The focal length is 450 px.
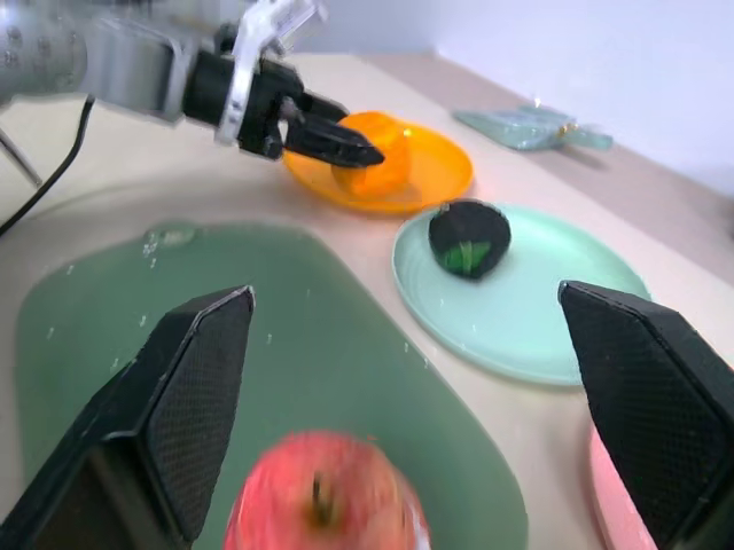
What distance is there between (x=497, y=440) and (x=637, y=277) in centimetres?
18.6

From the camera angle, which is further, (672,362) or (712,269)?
(712,269)

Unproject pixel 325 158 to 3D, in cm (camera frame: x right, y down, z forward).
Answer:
(-2.7, -8.6, 33.9)

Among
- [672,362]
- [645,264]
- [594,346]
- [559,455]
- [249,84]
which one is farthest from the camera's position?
[645,264]

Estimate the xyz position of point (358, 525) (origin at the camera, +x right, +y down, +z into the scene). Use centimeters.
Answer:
(-0.1, 8.0, 14.3)

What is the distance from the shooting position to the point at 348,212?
0.408m

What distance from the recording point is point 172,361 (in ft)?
0.211

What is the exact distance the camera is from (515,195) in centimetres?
47.4

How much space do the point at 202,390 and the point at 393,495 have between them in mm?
101

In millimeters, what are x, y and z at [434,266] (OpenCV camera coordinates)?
(57, -5, 357)

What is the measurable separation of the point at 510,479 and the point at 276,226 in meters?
0.253

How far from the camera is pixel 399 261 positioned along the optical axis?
1.156ft

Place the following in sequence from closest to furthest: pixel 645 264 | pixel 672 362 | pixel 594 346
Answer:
pixel 672 362 < pixel 594 346 < pixel 645 264

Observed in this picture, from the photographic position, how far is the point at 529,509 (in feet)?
0.716

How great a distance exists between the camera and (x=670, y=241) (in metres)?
0.438

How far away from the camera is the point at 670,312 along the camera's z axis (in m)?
0.075

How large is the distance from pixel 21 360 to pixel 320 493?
8.10 inches

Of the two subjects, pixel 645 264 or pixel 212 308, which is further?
pixel 645 264

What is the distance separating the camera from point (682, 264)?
409 millimetres

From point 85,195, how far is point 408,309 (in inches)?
11.43

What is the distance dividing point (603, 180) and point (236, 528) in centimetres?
54.2

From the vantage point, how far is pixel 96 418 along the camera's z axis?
0.187 feet

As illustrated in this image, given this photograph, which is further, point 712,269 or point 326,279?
point 712,269
